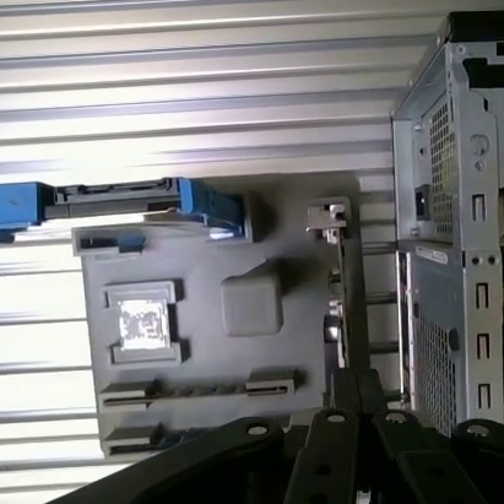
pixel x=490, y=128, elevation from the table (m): 0.171
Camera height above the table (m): 0.379
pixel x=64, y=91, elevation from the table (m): 0.000
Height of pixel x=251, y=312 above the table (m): 0.144
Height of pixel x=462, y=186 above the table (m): 0.171
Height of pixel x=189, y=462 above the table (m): 0.284
